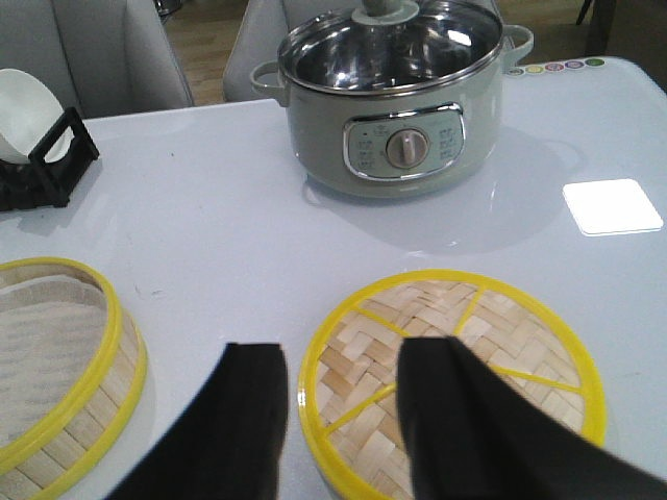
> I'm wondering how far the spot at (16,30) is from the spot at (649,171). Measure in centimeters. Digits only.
99.5
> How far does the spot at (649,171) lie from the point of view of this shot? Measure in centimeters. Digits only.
55.7
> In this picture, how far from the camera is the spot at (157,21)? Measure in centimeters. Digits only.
85.2
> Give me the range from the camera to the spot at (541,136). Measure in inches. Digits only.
24.8
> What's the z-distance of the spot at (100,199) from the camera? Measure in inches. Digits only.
25.9
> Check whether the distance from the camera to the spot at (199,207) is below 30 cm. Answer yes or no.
No.
